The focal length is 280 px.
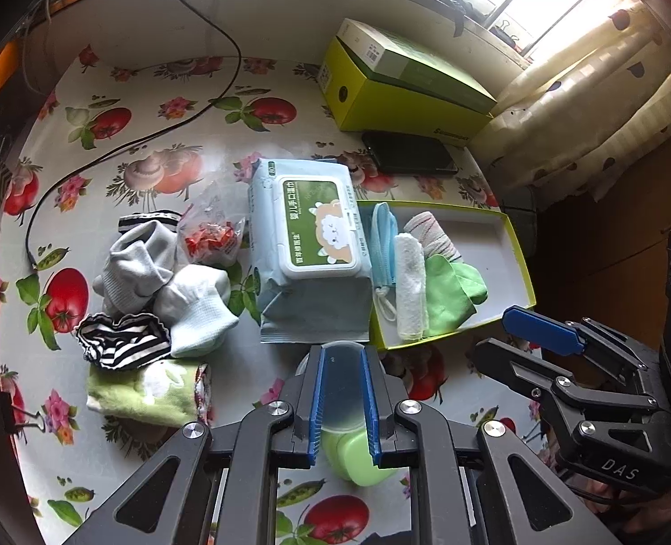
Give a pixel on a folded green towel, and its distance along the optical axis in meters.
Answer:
[150, 389], 0.162 meters

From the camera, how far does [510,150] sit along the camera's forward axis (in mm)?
435

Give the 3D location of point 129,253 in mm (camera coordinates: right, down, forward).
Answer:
(-161, -17, 172)

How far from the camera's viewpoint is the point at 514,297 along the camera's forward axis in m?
0.362

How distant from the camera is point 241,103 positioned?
32.5 centimetres

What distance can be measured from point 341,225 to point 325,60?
1.106 feet

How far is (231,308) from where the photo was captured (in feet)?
0.773

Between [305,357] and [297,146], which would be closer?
[305,357]

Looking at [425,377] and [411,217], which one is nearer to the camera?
[425,377]

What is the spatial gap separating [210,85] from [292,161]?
0.252 metres

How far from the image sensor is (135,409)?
0.483 ft

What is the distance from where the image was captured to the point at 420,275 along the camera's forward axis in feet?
0.856

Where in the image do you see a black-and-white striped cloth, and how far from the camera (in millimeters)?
(123, 342), 168 millimeters

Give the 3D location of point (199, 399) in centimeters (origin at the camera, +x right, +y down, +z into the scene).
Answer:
(-10.2, 9.4, 17.2)

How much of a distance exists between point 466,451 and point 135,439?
26.0cm

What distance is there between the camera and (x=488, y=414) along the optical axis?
0.934ft

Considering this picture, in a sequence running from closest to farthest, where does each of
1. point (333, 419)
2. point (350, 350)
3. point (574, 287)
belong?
1. point (333, 419)
2. point (350, 350)
3. point (574, 287)

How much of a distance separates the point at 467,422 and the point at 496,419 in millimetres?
60

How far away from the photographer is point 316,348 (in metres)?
0.119
